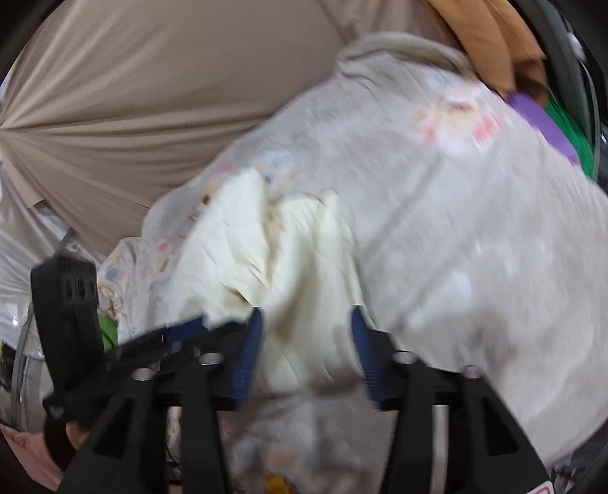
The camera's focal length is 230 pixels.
Of point (x=439, y=366) and point (x=364, y=129), the camera is farther from point (x=364, y=129).
From where the picture was taken, point (x=389, y=145) is about 35.7 centimeters away.
Of point (x=444, y=356) and point (x=165, y=85), the lower depth value goes to point (x=444, y=356).
In this image, the depth of point (x=252, y=99) is roughly 57.7 centimeters.
From the viewpoint of this photo, point (x=363, y=125) is 41.8 centimeters away.
Straight-line distance, point (x=444, y=356) to point (x=364, y=129): 41.9 centimeters.
